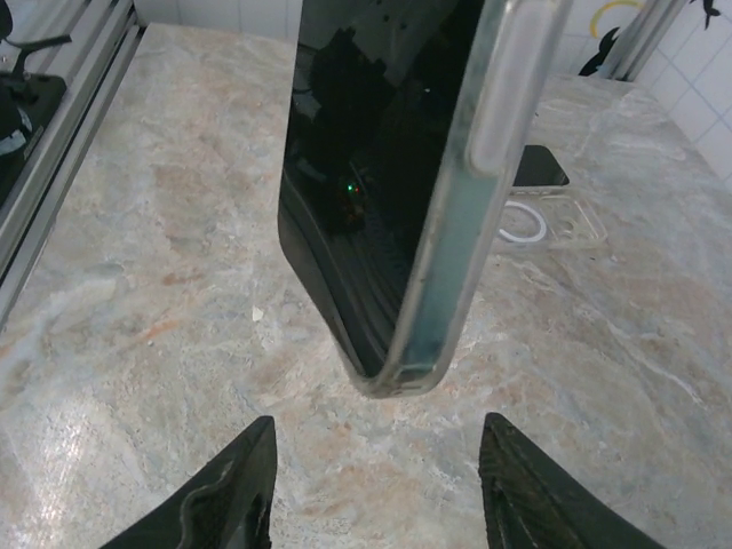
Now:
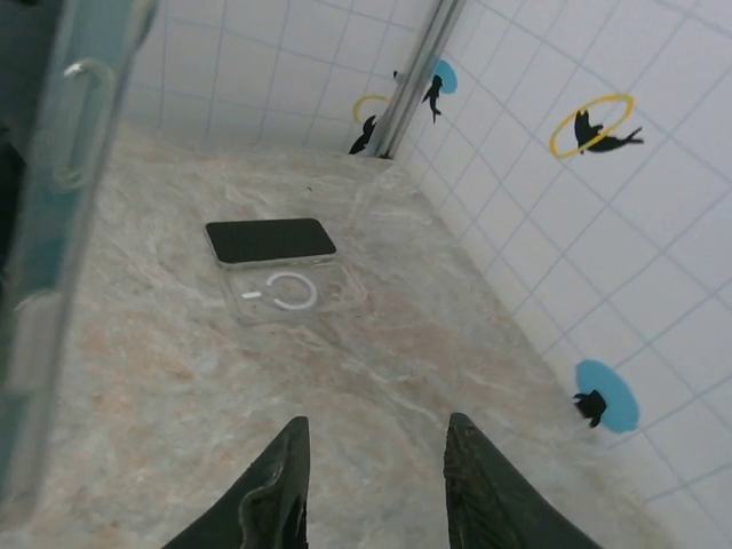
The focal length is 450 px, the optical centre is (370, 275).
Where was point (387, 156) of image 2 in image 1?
[626, 78]
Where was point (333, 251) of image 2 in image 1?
[565, 183]
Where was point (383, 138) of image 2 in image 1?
[624, 57]
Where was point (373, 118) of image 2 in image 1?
[615, 31]
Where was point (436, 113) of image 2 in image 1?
[711, 15]
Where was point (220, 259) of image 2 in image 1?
hidden
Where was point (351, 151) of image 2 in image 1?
[581, 73]
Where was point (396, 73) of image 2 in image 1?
out of view
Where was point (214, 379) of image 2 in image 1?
hidden
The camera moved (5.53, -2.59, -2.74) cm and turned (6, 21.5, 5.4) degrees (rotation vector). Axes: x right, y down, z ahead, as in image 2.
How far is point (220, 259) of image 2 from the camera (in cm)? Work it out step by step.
Same point in image 1: hidden, so can't triangulate
Depth by eye ≈ 47.1 cm
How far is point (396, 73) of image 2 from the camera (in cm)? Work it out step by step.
Same point in image 1: out of view, so can't triangulate
Depth by eye ≈ 77.1 cm
